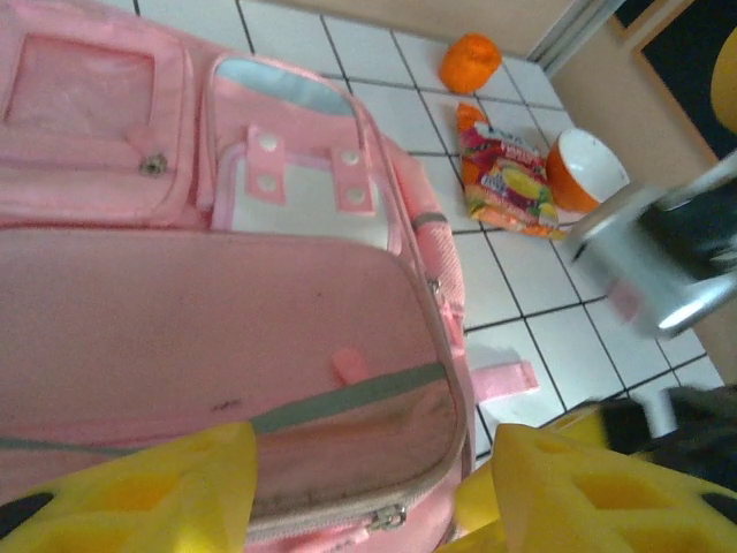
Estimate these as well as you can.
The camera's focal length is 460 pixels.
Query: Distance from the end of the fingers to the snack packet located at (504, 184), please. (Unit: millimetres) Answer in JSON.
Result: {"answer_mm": 438}
